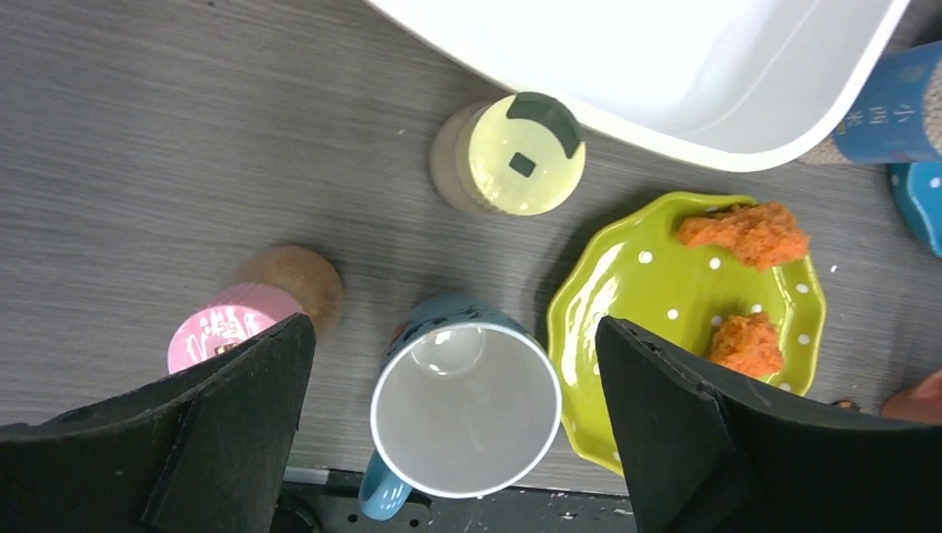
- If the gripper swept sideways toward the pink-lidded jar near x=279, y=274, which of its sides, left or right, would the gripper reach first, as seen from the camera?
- Right.
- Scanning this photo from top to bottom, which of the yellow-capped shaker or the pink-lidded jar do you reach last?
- The pink-lidded jar.
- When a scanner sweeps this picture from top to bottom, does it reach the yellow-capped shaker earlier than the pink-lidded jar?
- Yes.
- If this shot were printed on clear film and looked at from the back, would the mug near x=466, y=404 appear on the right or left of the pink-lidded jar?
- Left.
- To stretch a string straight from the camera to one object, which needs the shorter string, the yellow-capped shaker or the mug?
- The yellow-capped shaker.
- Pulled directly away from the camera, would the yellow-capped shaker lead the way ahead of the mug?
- No.
